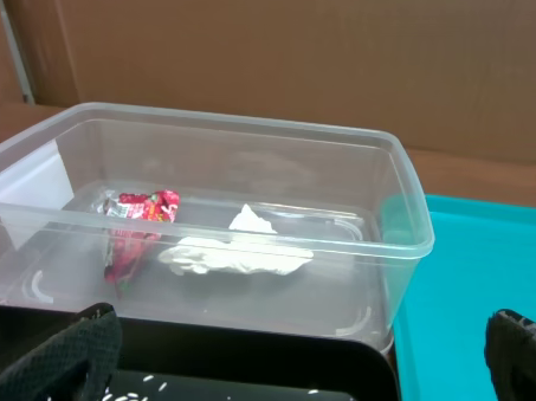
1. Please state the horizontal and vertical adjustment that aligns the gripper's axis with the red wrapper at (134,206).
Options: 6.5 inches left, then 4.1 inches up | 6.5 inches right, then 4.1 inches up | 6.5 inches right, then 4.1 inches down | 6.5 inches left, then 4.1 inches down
6.5 inches left, then 4.1 inches down
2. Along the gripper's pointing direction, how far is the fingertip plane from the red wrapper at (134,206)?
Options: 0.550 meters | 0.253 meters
0.253 meters
